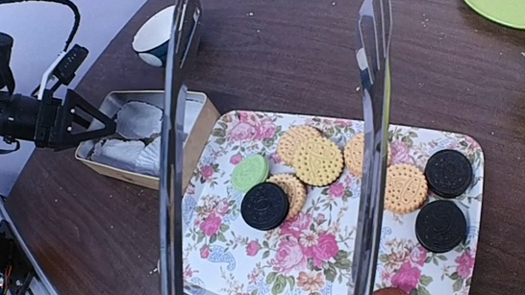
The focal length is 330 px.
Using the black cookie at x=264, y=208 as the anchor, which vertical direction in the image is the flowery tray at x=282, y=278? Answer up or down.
down

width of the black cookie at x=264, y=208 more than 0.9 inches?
Yes.

